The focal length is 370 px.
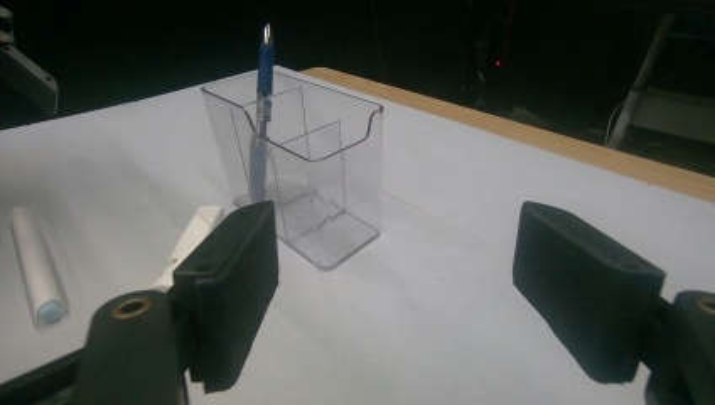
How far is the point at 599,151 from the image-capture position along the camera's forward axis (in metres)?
0.427

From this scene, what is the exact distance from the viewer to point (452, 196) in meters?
0.327

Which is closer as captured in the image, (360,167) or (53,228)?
(360,167)

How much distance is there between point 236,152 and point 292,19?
1.064 meters

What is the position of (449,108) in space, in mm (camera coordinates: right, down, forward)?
(136, -137, 539)

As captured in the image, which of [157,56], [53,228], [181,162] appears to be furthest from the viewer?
[157,56]

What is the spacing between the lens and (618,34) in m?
1.564

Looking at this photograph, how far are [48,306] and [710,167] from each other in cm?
210.1

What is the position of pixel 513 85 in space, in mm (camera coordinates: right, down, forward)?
(872, -654, 2038)

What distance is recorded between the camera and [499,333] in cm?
21.1

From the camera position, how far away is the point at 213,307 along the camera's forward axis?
6.1 centimetres

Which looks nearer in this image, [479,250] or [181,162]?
[479,250]

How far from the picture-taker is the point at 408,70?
1601 millimetres

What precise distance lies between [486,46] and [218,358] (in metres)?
2.173

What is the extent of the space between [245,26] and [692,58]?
5.111 ft

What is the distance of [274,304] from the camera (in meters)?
0.231

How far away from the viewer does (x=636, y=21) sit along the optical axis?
4.900 ft
